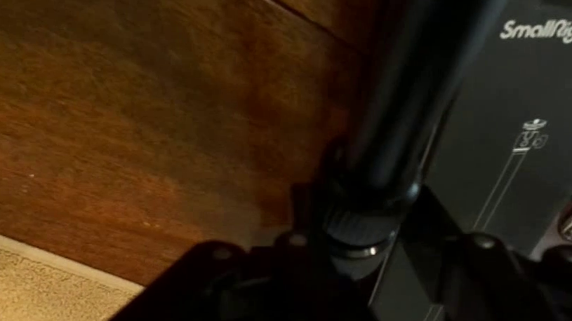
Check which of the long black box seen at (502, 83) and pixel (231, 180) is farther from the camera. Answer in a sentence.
As for the long black box seen at (502, 83) and pixel (231, 180), the farther away is pixel (231, 180).
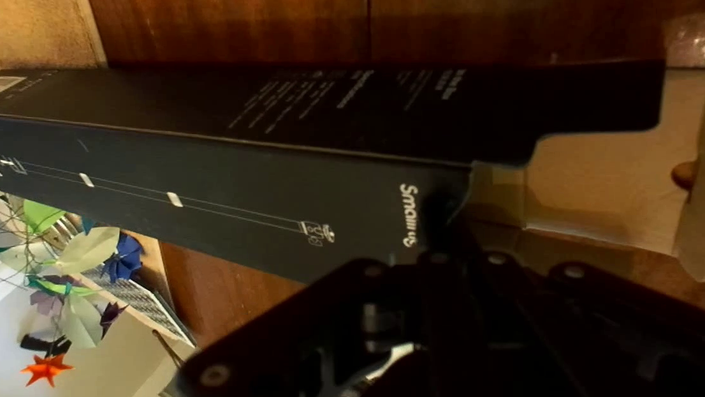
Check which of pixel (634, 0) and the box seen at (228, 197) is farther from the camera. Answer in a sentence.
As for pixel (634, 0) and the box seen at (228, 197), the farther away is the box seen at (228, 197).
